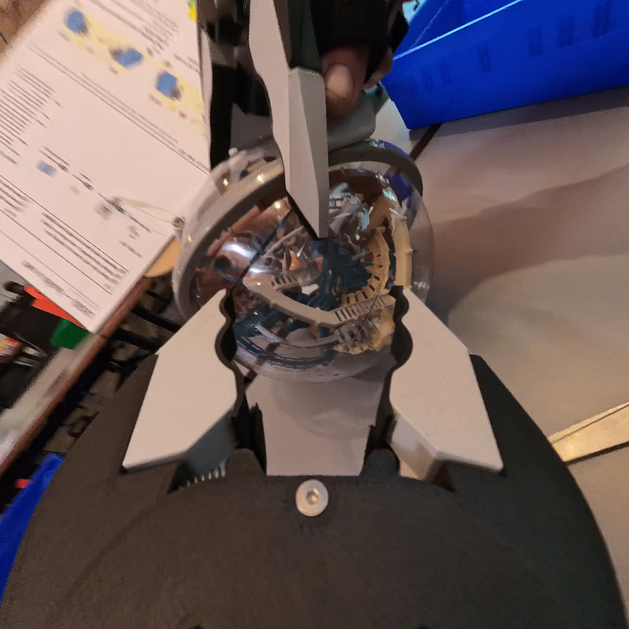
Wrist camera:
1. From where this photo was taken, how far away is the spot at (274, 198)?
13.7 centimeters
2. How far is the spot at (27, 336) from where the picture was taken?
201.1 centimeters
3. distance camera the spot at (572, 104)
27.1 centimeters
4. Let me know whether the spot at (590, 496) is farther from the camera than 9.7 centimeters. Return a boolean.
true
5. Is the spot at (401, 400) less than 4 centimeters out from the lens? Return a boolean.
false
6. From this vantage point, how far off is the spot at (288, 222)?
14.0 centimeters
